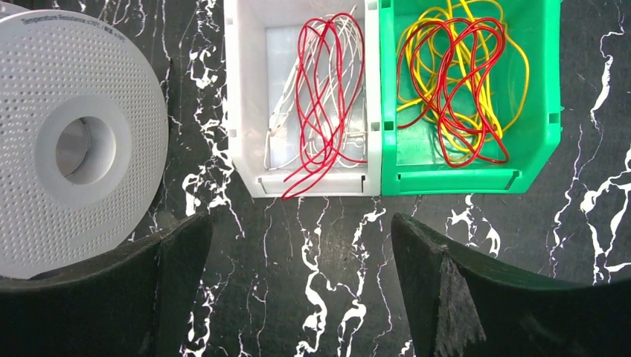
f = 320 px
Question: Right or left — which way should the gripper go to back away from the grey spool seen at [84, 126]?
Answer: right

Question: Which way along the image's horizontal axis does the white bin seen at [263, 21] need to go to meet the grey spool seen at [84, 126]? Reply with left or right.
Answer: left

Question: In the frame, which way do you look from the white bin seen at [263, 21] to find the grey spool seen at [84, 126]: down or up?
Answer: down

